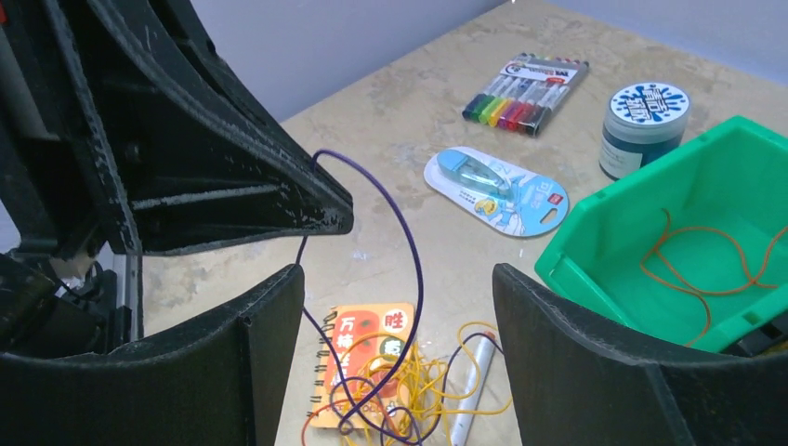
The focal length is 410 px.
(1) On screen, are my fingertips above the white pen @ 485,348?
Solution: Yes.
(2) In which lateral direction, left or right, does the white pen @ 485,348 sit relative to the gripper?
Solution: Right.
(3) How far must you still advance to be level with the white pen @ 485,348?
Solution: 0.044 m.
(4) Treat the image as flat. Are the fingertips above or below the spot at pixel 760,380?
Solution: Above.
